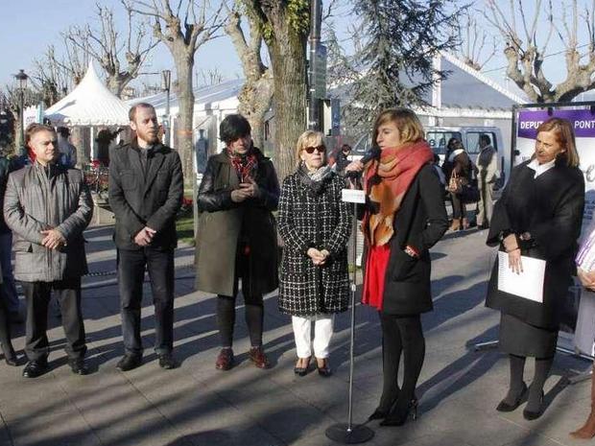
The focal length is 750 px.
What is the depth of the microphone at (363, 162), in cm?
441.0
